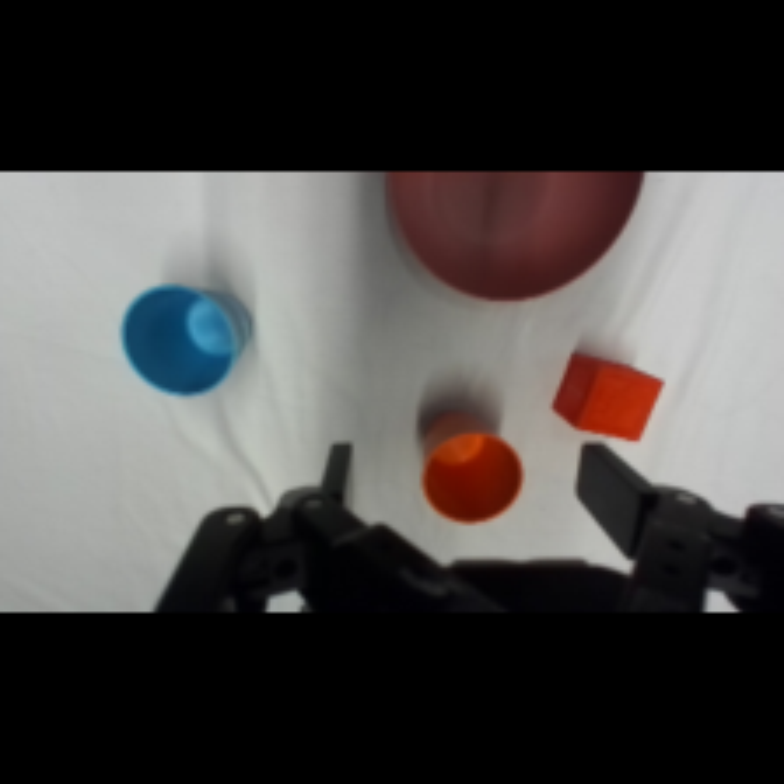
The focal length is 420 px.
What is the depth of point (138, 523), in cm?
43.2
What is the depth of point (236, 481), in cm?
42.0
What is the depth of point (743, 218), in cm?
36.0
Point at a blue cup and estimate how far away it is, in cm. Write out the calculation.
Position in the image: (183, 341)
Edges: (187, 288), (187, 393)
Size in the image = 393 - 288 = 105 px
True size: about 8.8 cm
Depth = focal length * true size / size in the image = 420 * 8.8 / 105 = 35.2 cm
